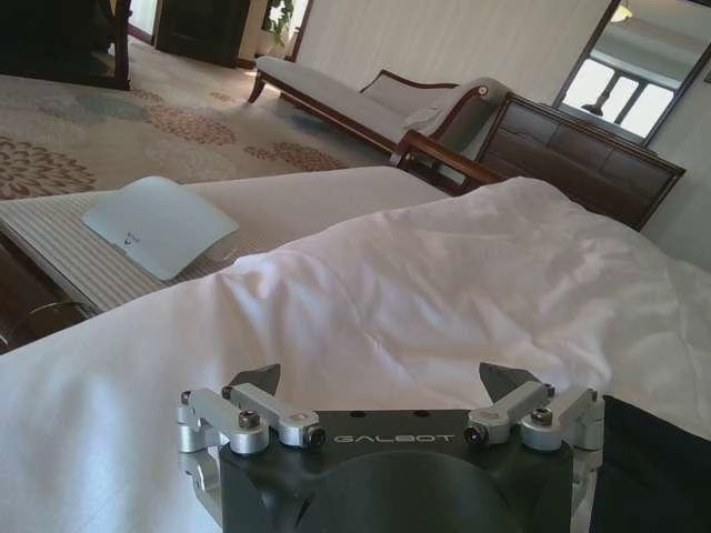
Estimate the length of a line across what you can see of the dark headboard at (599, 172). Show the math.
True size ≈ 108.3 cm
Edge pixels: (492, 126), (662, 199)
Size in the image = √((662 - 492)² + (199 - 126)²) = 185 px
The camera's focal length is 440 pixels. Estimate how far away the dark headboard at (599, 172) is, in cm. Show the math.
Depth = focal length × true size / size in the image = 440 × 108.3 / 185 = 257.6 cm
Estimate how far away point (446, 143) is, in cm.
293.0
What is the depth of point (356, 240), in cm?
46.2
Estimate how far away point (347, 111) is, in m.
3.05
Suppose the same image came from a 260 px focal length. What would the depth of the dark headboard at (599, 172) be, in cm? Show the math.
Depth = focal length × true size / size in the image = 260 × 108.3 / 185 = 152.2 cm
